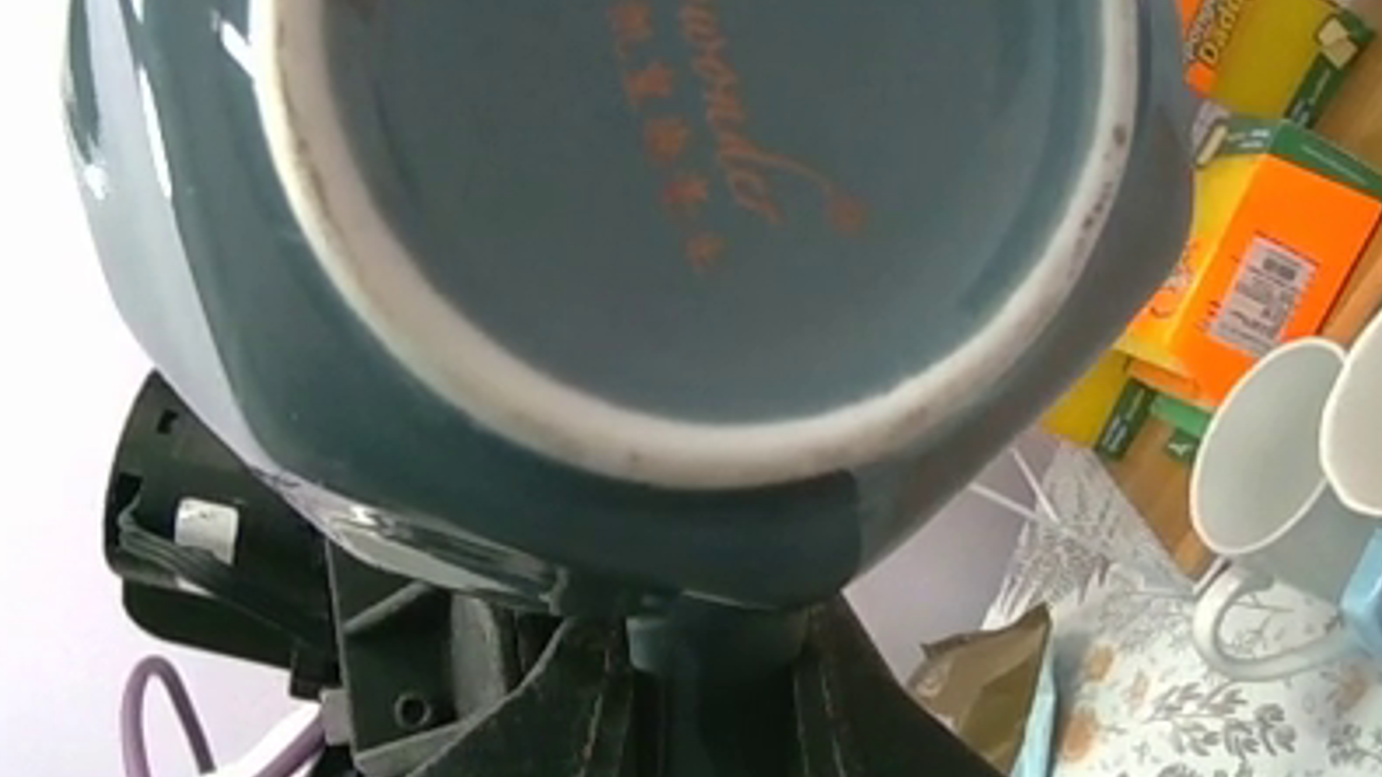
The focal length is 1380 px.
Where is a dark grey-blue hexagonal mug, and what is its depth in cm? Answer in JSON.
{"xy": [621, 57], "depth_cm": 6.9}
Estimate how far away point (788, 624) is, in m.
0.108
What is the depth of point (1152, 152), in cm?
7.4
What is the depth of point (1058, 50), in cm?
7.2
